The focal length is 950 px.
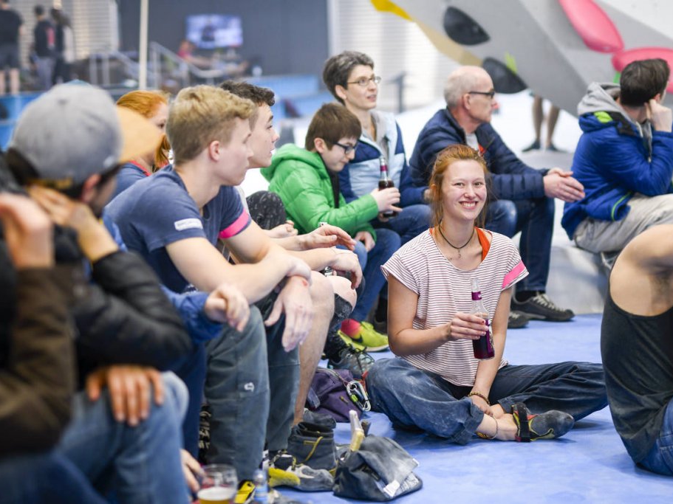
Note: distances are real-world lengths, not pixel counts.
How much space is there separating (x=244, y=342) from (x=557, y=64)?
16.9 feet

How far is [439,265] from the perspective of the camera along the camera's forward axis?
3.49m

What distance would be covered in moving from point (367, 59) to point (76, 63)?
38.7 ft

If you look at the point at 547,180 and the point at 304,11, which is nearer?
the point at 547,180

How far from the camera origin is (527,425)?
3.34 meters

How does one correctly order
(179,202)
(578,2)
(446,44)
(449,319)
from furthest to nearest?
(446,44)
(578,2)
(449,319)
(179,202)

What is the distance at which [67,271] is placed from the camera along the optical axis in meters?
1.58

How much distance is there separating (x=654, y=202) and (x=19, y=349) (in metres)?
4.46

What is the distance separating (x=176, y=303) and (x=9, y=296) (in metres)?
0.66

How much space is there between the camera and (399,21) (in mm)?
23012

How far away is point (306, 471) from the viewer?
9.48 ft

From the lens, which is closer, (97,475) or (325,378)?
(97,475)

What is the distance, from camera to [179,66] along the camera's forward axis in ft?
59.1

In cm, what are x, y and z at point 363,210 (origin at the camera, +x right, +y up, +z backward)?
(13, 20, -459)

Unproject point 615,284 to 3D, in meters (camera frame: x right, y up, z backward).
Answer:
(0.84, -0.10, -2.89)

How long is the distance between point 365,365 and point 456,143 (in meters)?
1.66

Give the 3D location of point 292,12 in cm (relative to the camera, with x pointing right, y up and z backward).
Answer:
(-106, 577, -2290)

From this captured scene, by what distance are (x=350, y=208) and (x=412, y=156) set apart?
1.03 meters

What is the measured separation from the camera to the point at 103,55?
1592cm

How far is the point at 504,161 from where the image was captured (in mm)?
5464

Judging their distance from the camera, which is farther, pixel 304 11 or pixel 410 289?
pixel 304 11

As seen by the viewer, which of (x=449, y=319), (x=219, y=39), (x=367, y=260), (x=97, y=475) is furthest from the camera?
(x=219, y=39)

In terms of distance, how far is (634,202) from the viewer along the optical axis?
17.6 ft
